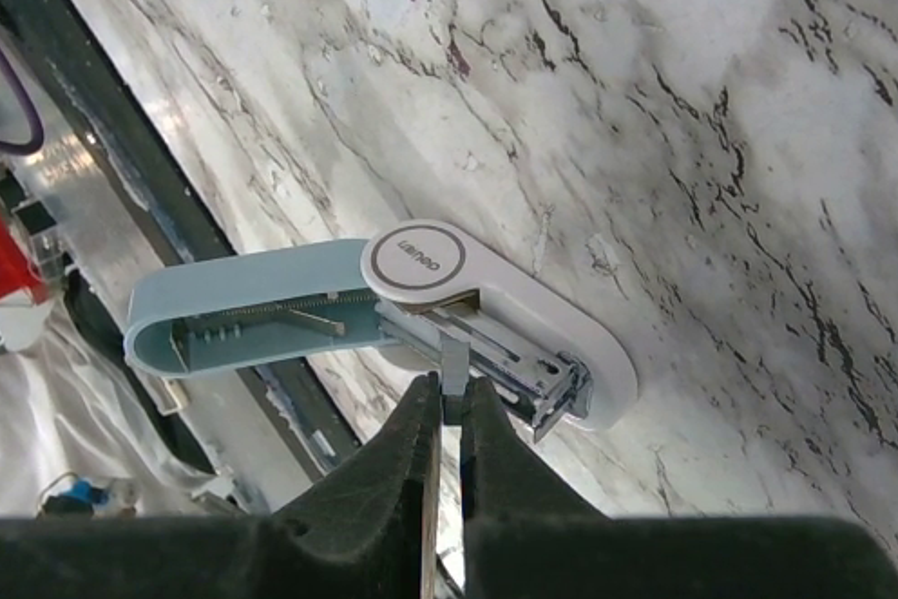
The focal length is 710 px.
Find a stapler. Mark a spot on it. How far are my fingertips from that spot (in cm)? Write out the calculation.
Where the fingertips would meet: pixel (461, 391), depth ≈ 14.9 cm
Stapler: pixel (424, 288), depth ≈ 15.4 cm
Forward = object depth - fingertip depth = 15.4 - 14.9 = 0.5 cm
Right of the fingertips ≈ -0.8 cm
Down from the fingertips ≈ -2.2 cm
Straight-line distance = sqrt(forward^2 + right^2 + down^2) = sqrt(0.5^2 + (-0.8)^2 + (-2.2)^2) = 2.4 cm
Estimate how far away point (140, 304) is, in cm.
14.1
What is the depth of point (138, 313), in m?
0.139
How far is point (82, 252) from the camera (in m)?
0.707
